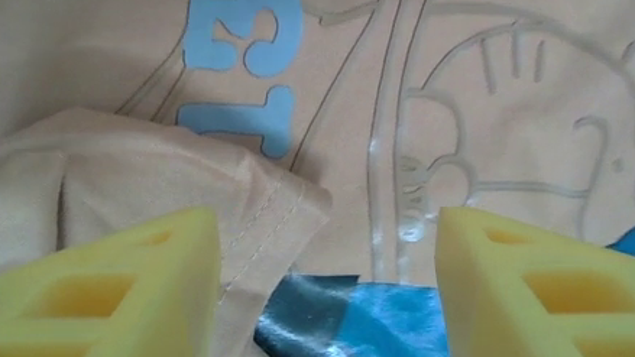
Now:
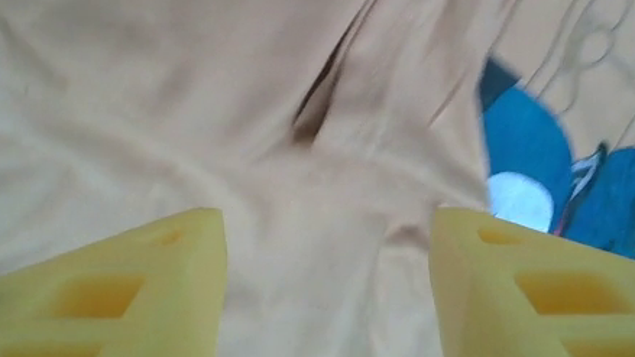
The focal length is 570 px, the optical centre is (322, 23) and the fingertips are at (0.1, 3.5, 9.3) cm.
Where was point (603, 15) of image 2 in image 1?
[429, 146]
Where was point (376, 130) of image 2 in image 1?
out of view
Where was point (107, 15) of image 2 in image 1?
out of view
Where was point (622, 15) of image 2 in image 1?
[457, 130]
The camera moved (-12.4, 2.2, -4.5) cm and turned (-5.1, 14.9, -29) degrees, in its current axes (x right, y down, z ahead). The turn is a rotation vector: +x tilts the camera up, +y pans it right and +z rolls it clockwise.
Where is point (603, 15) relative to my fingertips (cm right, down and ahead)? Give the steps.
Same point in image 1: (429, 146)
Lens distortion: small
Corrected for the turn = (429, 146) rotated by (5.1, -14.9, 29) degrees = (226, 94)
Parallax in x = 226 − 603 = -377 px
Pixels from centre = 226 − 322 = -96 px
Depth = (focal length × move right − pixels from centre × move ahead) / parallax = (570 × (-12.4) − (-96) × (-4.5)) / (-377) = (-7068 − 432) / (-377) = -7500 / (-377) = 19.9 cm
Right of the camera = (x − centre x) × depth / focal length = (603 − 322) × 19.9 / 570 = 9.8 cm
Down from the camera = (y − centre y) × depth / focal length = (15 − 23) × 19.9 / 570 = -0.3 cm
From the fingertips = (right, down, depth) − fingertips = (9.8, -0.3, 19.9) − (0.1, 3.5, 9.3) = (9.7, -3.8, 10.6) cm
If I closed now, would that point be between the fingertips? no
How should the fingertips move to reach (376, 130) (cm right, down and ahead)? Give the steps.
Same point in image 1: out of view, so can't triangulate
Depth by eye ≈ 17.7 cm
Right of the camera = (x − centre x) × depth / focal length = (376 − 322) × 17.7 / 570 = 1.7 cm
Down from the camera = (y − centre y) × depth / focal length = (130 − 23) × 17.7 / 570 = 3.3 cm
From the fingertips = (right, down, depth) − fingertips = (1.7, 3.3, 17.7) − (0.1, 3.5, 9.3) = (1.6, -0.2, 8.4) cm
If I closed now, would that point be between the fingertips? no
